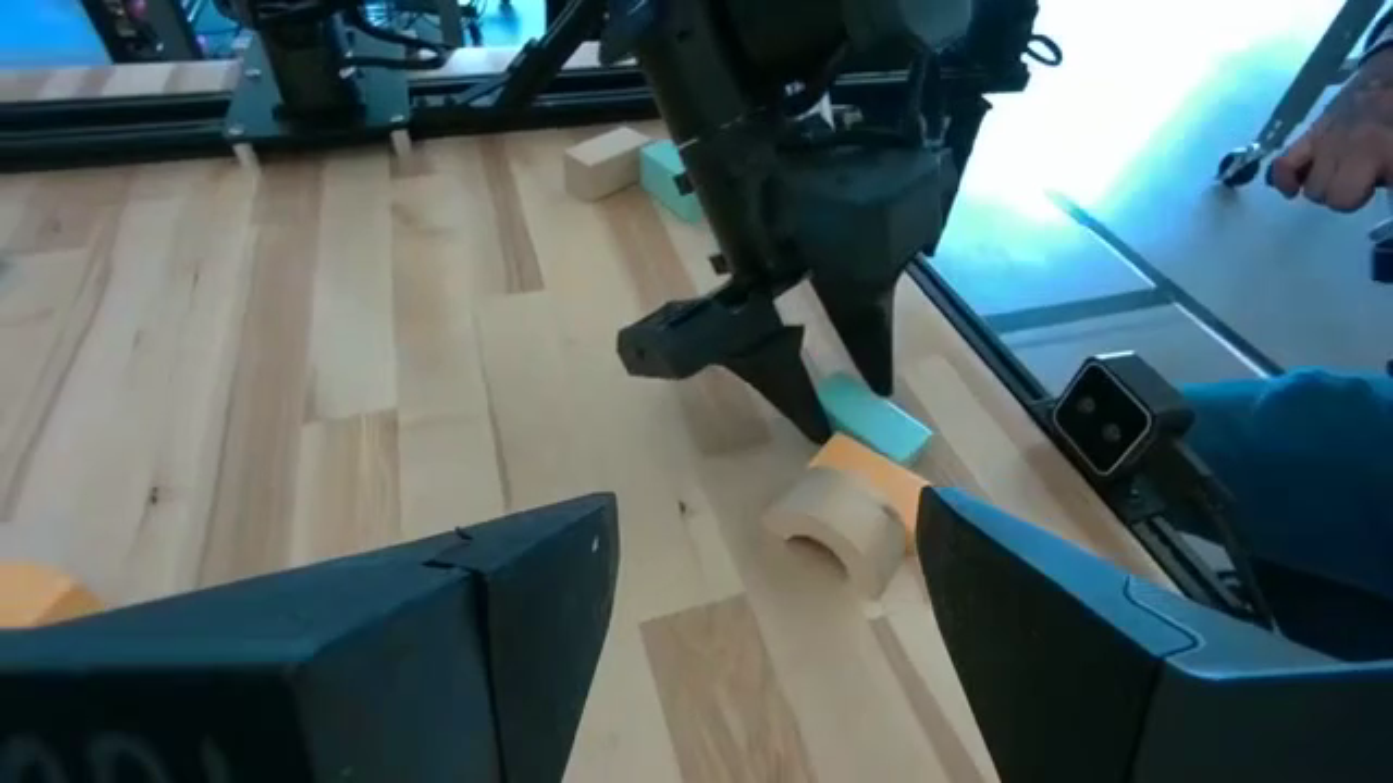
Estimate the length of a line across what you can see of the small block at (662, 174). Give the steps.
Physical span ≈ 5.8 cm
Edge pixels: (650, 143), (680, 216)
Span in the image = √((680 − 650)² + (216 − 143)²) = 79 px
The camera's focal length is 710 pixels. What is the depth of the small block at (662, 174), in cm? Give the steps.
Depth = focal length × physical span ÷ span in the image = 710 × 5.8 ÷ 79 = 52.1 cm
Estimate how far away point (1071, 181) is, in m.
2.469
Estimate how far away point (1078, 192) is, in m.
2.422
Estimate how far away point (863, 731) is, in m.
0.260
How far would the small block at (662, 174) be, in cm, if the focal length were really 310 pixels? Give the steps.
Depth = focal length × physical span ÷ span in the image = 310 × 5.8 ÷ 79 = 22.8 cm
